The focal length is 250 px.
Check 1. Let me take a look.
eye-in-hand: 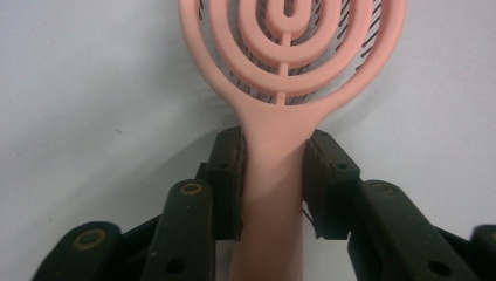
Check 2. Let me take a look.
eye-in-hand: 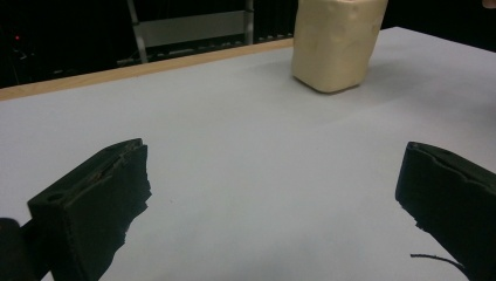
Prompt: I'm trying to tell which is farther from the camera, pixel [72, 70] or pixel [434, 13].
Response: Of pixel [72, 70] and pixel [434, 13], the more distant from the viewpoint is pixel [72, 70].

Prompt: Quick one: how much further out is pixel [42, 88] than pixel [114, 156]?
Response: In this image, pixel [42, 88] is behind pixel [114, 156] by roughly 307mm.

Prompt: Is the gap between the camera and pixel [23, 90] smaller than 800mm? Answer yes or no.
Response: yes

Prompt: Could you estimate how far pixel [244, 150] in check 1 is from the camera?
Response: The estimated depth of pixel [244, 150] in check 1 from the camera is 82mm.

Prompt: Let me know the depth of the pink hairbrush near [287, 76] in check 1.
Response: Measured from the camera, the pink hairbrush near [287, 76] in check 1 is 77mm away.

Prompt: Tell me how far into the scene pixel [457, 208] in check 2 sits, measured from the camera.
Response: The depth at pixel [457, 208] in check 2 is 69mm.

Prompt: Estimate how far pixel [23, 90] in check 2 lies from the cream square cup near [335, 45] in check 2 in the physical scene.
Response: The distance separating the cream square cup near [335, 45] in check 2 and pixel [23, 90] in check 2 is roughly 443mm.

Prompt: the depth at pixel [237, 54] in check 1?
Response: The photo places pixel [237, 54] in check 1 at a depth of 75mm.

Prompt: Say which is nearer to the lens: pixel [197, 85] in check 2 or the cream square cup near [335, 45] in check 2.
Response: Checking pixel [197, 85] in check 2 against the cream square cup near [335, 45] in check 2, the one with less depth is the cream square cup near [335, 45] in check 2.

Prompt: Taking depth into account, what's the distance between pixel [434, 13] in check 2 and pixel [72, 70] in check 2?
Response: The real-world distance between pixel [434, 13] in check 2 and pixel [72, 70] in check 2 is approximately 1936mm.

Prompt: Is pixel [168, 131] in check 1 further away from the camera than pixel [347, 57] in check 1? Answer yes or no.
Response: yes

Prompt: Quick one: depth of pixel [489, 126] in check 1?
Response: The camera sees pixel [489, 126] in check 1 at a depth of 115mm.

